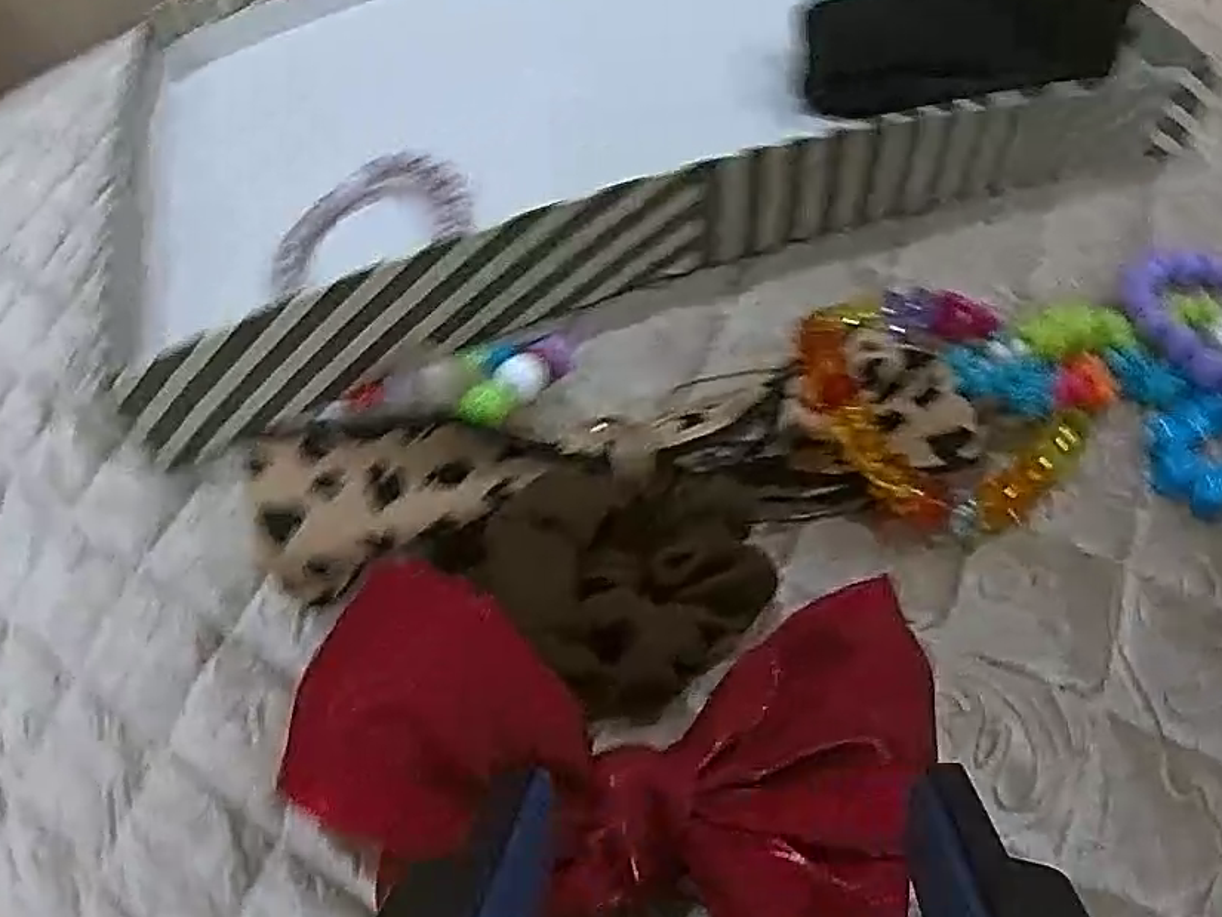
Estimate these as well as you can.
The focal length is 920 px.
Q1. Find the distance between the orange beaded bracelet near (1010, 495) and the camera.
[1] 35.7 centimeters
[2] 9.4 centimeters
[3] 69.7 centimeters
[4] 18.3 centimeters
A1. [4]

